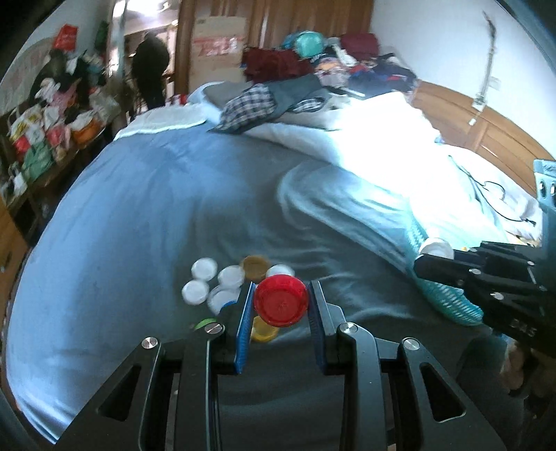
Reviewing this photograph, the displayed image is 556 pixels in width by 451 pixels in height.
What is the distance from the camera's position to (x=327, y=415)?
15.4 centimetres

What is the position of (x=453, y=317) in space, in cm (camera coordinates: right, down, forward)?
(27.4, 13.0, 23.1)

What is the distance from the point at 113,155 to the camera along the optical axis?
495mm

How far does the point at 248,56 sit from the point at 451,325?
1.823 metres

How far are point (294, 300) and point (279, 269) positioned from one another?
168 mm

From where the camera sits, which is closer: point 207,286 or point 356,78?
point 207,286

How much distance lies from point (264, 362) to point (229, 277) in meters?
0.115

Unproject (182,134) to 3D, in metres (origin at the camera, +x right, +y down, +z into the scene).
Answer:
(-0.349, -0.366, 0.662)

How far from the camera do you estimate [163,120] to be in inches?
29.36

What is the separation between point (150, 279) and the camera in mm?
246

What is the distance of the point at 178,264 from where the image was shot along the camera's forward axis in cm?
27.3

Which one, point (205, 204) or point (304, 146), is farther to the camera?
point (304, 146)

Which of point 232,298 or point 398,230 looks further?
point 398,230

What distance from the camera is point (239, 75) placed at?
122.6cm

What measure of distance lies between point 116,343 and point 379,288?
367 millimetres

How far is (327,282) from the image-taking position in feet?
0.935

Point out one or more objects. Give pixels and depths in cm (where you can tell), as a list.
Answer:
- wooden headboard (487, 139)
- red bottle cap (280, 301): 11.3 cm

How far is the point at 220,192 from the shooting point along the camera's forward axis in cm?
42.3
